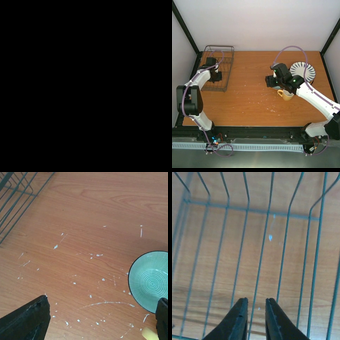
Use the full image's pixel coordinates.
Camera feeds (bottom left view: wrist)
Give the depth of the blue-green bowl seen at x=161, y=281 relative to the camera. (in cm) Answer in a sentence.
The distance from the camera to the blue-green bowl seen at x=161, y=281 is 27.8 centimetres.
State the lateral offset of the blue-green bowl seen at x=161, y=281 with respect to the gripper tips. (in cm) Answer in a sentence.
Lining my fingers up with the blue-green bowl seen at x=161, y=281 takes a sideways move of 11.8 centimetres right.
